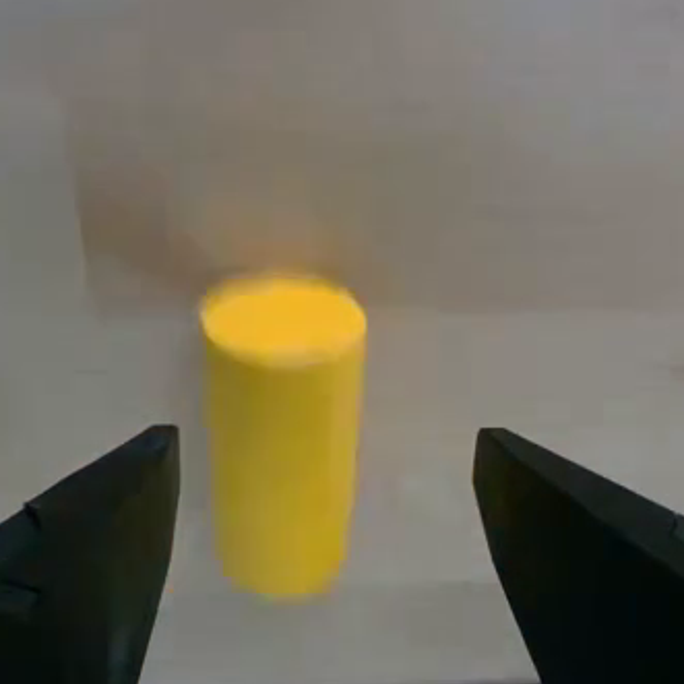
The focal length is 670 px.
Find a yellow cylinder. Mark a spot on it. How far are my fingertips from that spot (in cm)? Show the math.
Where the fingertips would meet: at (339, 460), depth ~ 11.0 cm
Yellow cylinder: at (282, 430), depth ~ 11.9 cm
Forward = object depth - fingertip depth = 11.9 - 11.0 = 0.9 cm
Right of the fingertips ~ -0.9 cm
Down from the fingertips ~ -0.3 cm
Distance = sqrt(forward**2 + right**2 + down**2) = sqrt(0.9**2 + (-0.9)**2 + (-0.3)**2) = 1.3 cm
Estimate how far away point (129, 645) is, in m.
0.08
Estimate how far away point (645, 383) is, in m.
0.15
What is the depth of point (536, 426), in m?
0.16
